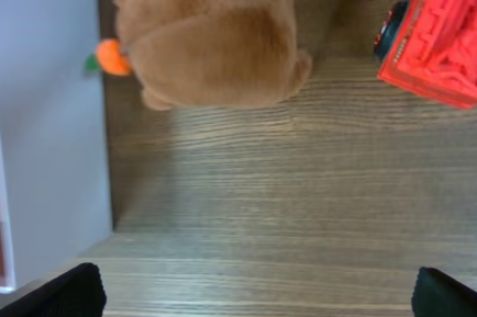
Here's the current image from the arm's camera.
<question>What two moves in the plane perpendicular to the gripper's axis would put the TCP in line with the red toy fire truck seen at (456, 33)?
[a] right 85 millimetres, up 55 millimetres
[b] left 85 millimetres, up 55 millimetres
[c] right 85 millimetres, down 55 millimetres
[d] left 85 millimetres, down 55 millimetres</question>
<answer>a</answer>
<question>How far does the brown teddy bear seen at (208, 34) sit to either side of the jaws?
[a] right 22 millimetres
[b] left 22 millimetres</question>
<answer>b</answer>
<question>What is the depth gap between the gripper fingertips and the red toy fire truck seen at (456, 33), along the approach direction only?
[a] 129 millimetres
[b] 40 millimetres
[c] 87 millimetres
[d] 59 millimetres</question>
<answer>c</answer>
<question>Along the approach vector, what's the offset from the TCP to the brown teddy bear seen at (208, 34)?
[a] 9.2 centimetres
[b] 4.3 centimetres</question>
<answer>a</answer>
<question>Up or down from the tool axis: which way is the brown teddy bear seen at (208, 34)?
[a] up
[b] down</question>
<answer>a</answer>
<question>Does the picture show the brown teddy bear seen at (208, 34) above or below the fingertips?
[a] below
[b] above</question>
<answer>b</answer>
